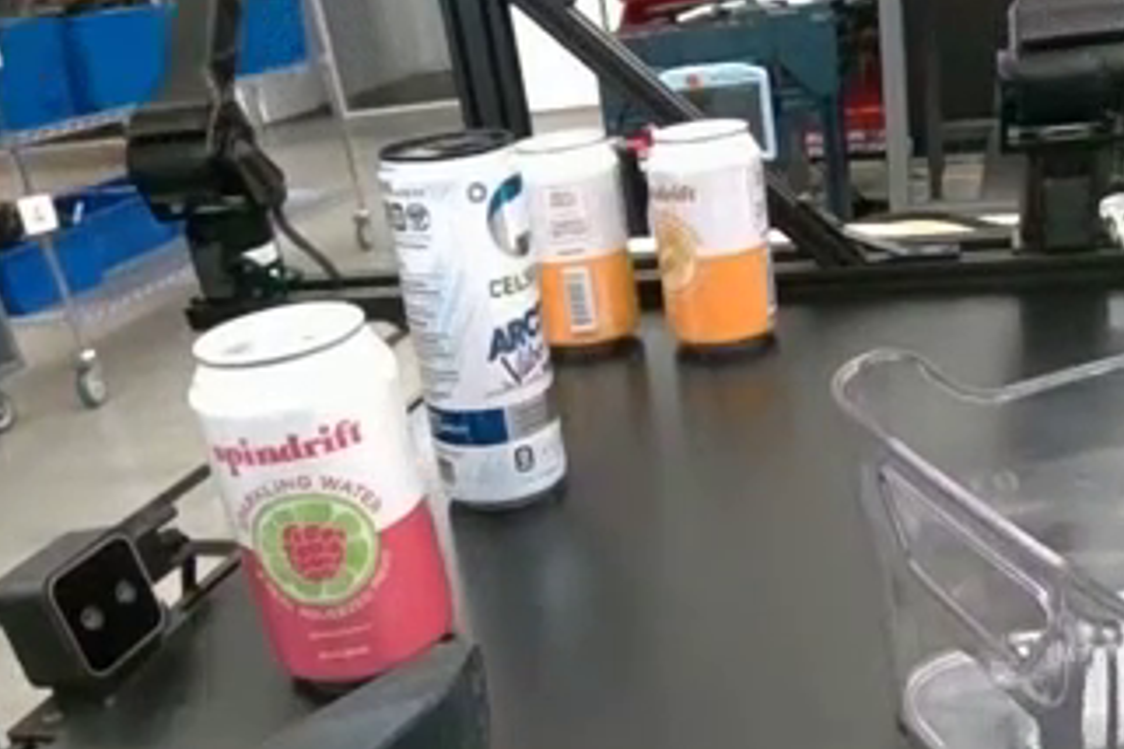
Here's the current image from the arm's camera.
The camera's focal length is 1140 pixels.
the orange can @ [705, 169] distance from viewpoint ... 615 mm
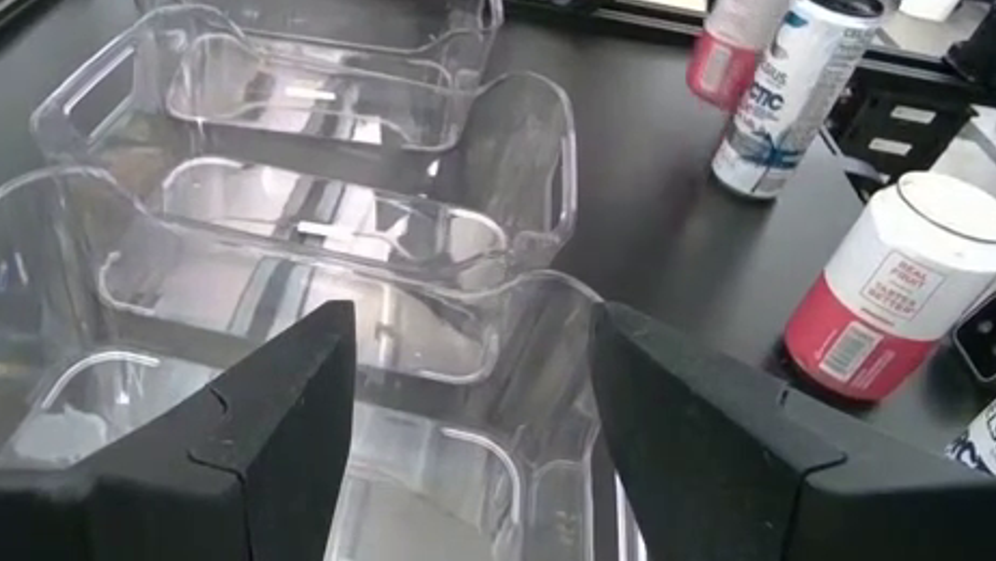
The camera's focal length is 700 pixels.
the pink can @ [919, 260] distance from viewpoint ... 332 mm
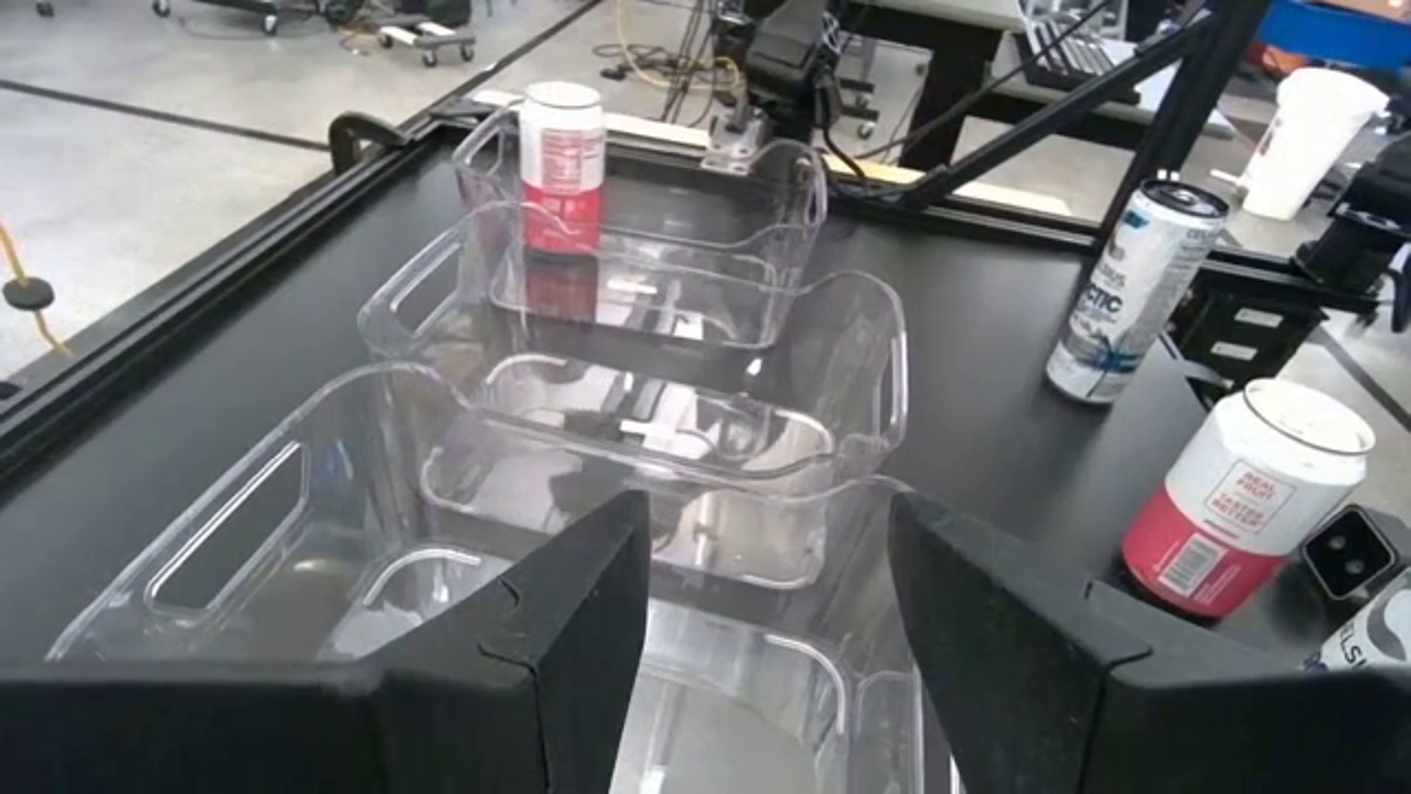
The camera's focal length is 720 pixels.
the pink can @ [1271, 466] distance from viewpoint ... 324 mm
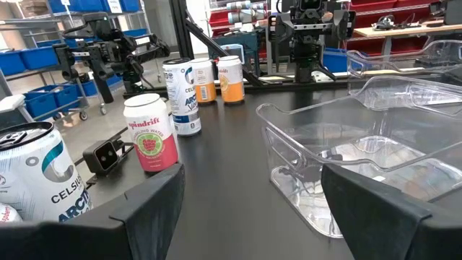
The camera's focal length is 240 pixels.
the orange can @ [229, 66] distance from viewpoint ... 615 mm
